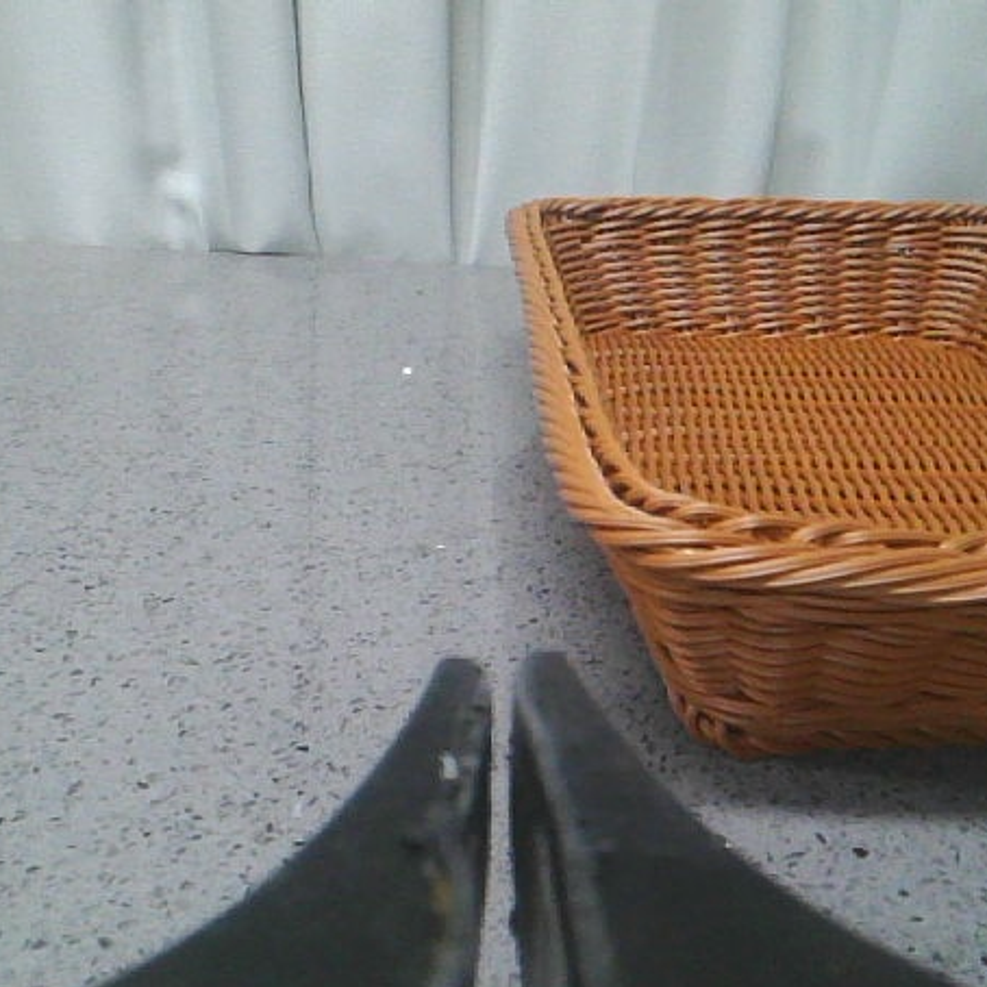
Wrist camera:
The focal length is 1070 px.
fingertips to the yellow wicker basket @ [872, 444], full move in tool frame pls right by 13.5 cm / down by 4.9 cm / forward by 25.7 cm
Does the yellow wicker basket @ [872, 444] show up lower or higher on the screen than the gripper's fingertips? higher
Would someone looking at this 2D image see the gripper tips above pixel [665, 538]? no
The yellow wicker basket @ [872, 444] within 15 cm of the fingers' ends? no
